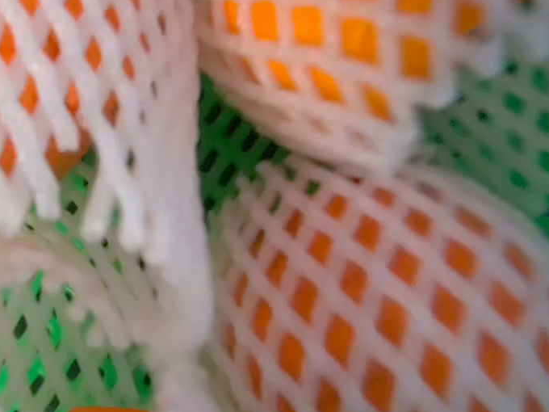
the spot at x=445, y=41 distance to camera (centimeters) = 10.8
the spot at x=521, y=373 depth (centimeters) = 10.8
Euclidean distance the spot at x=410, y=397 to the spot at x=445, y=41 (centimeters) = 5.5
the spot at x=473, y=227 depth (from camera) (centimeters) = 12.1
